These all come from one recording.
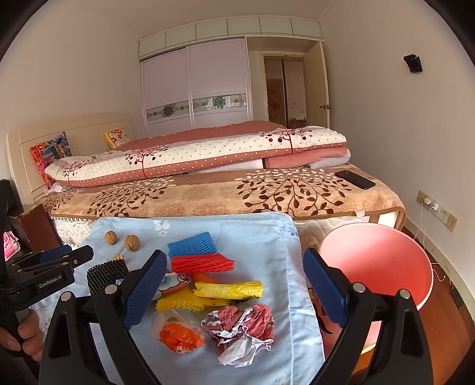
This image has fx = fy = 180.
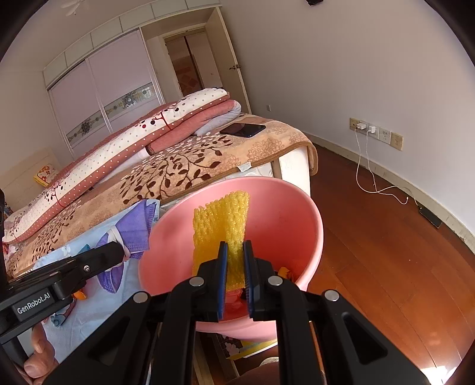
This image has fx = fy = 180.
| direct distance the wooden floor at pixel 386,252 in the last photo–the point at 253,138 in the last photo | 69.6 centimeters. |
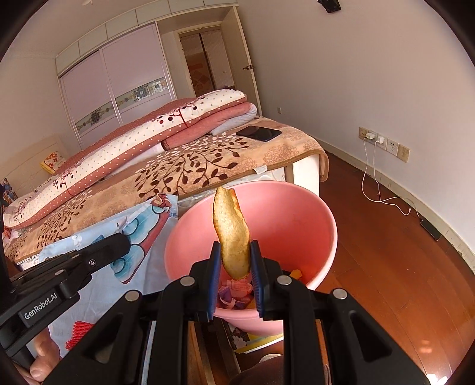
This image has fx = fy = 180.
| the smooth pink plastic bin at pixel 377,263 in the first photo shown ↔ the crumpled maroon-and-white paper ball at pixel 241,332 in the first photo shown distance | 31.6 centimeters. |
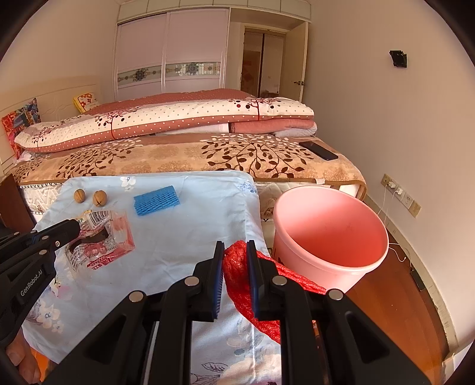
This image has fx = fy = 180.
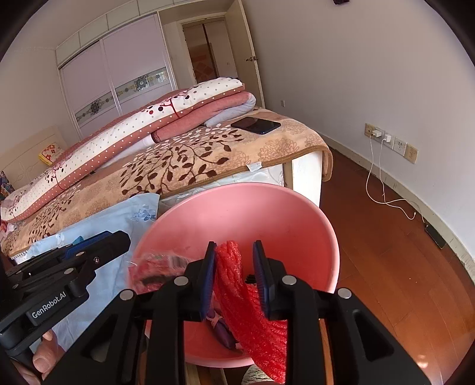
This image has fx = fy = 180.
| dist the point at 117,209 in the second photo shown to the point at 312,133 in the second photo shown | 157.4 centimeters. |
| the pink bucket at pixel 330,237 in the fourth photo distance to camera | 38.3 centimeters. |
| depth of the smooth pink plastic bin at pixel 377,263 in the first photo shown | 28.3 centimeters. |
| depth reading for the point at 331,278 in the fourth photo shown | 20.9 centimeters. |
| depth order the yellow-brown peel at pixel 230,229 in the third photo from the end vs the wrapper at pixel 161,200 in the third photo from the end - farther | The wrapper. |
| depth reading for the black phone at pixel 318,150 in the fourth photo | 58.9 centimeters. |
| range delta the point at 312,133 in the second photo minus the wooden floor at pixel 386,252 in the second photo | 90.6 centimeters. |
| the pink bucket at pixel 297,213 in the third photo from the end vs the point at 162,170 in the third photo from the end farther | The point at 162,170 in the third photo from the end. |
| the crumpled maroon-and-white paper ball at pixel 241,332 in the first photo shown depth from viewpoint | 16.3 centimeters. |
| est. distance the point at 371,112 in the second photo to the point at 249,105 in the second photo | 193.7 centimeters. |
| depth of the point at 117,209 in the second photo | 41.3 centimeters. |
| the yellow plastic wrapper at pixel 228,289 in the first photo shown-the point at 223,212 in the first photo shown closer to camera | The yellow plastic wrapper at pixel 228,289 in the first photo shown. |
